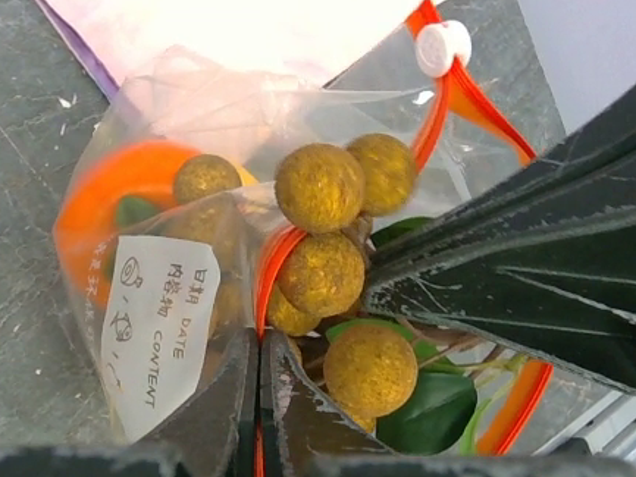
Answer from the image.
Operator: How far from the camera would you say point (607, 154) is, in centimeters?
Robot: 13.3
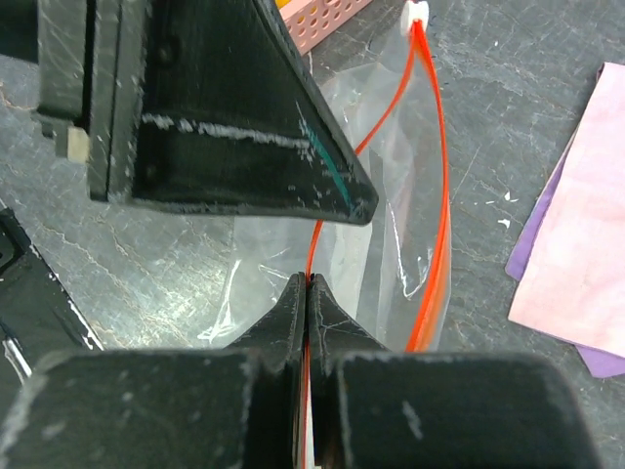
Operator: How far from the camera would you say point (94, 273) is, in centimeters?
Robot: 35.4
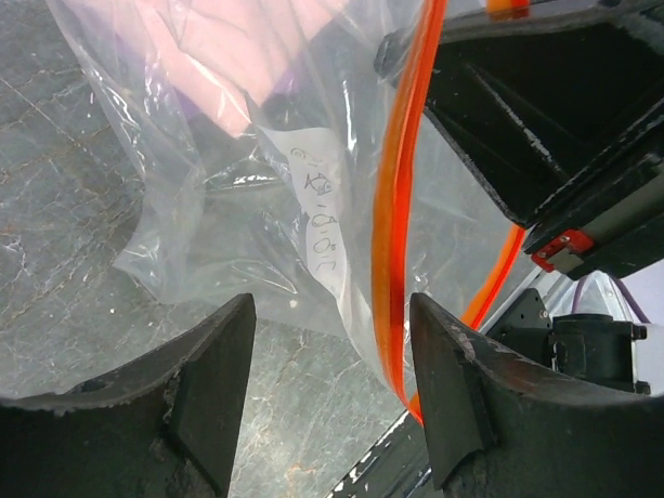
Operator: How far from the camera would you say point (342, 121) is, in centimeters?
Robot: 39.5
